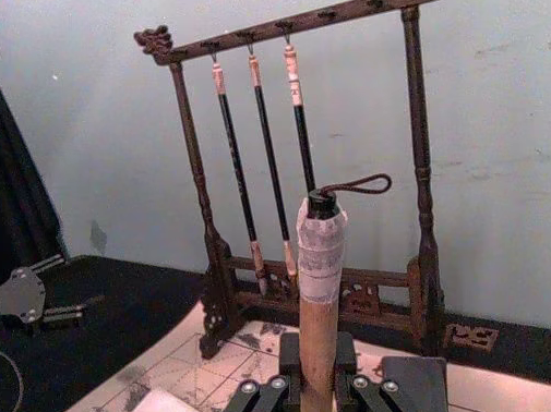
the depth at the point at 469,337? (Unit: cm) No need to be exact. around 44 centimeters
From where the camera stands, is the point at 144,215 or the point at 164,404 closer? the point at 164,404
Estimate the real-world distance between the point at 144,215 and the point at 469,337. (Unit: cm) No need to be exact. around 59 centimeters
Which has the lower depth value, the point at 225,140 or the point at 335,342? the point at 335,342
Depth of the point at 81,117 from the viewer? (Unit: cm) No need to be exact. around 81 centimeters
